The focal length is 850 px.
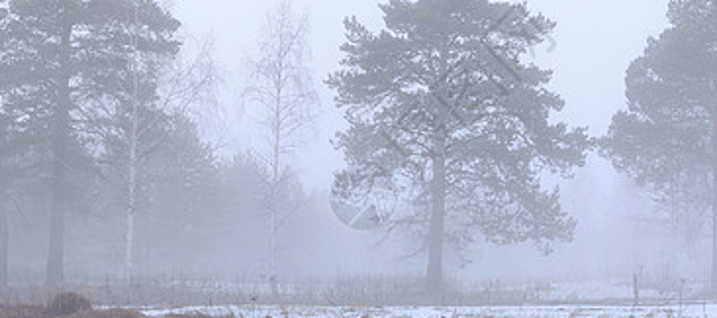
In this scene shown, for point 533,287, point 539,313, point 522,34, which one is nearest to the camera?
point 539,313

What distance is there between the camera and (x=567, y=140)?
2484 cm

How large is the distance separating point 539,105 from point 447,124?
2.82m

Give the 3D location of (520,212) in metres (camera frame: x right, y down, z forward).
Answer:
(4.87, 1.62, 25.41)

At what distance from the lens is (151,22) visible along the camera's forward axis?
83.8ft

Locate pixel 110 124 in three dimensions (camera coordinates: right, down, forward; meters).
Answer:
(-7.25, -1.04, 26.05)

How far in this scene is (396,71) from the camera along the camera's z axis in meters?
23.7

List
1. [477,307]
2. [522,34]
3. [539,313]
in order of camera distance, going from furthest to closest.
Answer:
[522,34]
[477,307]
[539,313]

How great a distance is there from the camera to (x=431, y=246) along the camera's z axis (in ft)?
82.5

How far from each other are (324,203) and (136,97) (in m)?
50.8

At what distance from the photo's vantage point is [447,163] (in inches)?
983

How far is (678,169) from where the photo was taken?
30.4m

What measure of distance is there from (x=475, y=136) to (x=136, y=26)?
10.3m

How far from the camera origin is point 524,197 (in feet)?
82.3

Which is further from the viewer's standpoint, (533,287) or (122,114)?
(533,287)

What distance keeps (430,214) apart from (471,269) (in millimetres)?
50263

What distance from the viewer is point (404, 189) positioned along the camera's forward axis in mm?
25858

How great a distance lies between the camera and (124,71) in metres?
25.9

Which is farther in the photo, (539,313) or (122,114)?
(122,114)

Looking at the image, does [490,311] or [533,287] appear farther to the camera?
[533,287]

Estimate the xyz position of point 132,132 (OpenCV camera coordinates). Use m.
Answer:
(-6.58, -0.80, 25.85)

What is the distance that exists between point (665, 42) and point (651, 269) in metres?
26.9

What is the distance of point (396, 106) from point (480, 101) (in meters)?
2.40
